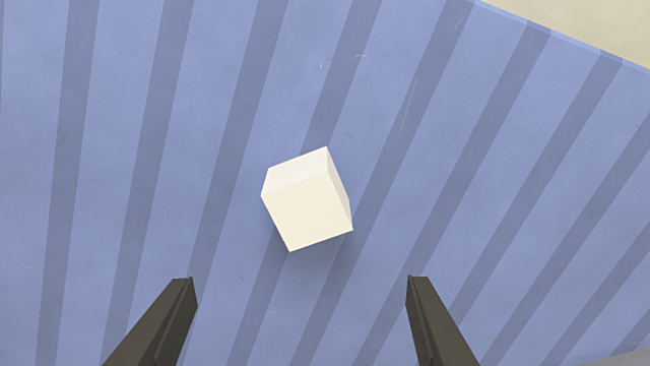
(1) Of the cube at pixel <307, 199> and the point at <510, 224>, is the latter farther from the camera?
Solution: yes
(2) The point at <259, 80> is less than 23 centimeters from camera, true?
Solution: yes
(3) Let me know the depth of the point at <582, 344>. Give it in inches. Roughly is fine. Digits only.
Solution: 9
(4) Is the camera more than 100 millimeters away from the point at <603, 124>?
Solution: yes
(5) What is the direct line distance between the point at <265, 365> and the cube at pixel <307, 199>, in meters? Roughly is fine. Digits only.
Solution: 0.12
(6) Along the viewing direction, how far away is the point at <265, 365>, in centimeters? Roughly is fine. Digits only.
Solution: 23
